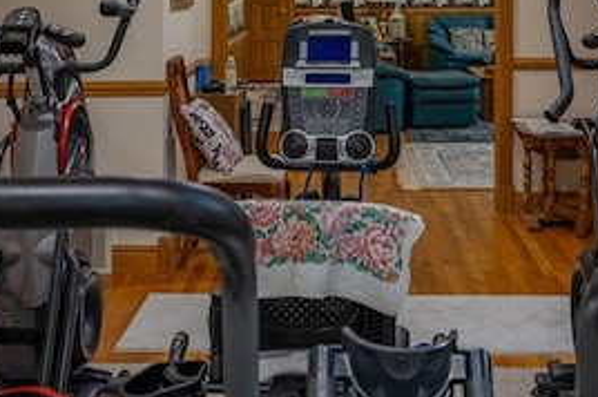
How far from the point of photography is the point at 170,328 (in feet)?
14.0

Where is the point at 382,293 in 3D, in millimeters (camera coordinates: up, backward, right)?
(-262, -3041, 233)

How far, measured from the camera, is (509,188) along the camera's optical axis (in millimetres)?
6189

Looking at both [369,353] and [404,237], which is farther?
[404,237]

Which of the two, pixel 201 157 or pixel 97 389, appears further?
pixel 201 157

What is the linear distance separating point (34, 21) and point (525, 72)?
3.60m

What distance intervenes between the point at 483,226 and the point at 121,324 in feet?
7.79

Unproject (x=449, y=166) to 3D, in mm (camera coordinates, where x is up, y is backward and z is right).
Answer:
(235, -7888, 1093)

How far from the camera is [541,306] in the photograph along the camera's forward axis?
4.49 m

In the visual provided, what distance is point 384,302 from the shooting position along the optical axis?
3055mm

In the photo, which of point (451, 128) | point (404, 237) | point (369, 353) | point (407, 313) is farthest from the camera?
point (451, 128)

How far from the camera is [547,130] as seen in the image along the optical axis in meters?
5.70

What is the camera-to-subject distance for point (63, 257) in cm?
311

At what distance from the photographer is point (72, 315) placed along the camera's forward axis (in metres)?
3.15

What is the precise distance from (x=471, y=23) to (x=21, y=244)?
8.71m

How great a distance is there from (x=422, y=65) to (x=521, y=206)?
5460mm

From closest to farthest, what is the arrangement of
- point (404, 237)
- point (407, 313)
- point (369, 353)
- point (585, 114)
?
point (369, 353) → point (404, 237) → point (407, 313) → point (585, 114)

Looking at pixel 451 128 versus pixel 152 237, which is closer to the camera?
pixel 152 237

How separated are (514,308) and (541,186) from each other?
1701 millimetres

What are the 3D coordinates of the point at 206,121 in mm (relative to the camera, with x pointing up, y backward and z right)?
(350, -4990, -416)

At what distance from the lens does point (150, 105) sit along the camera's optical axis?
502 cm

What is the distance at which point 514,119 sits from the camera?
19.9 feet

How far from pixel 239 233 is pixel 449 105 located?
8908 millimetres
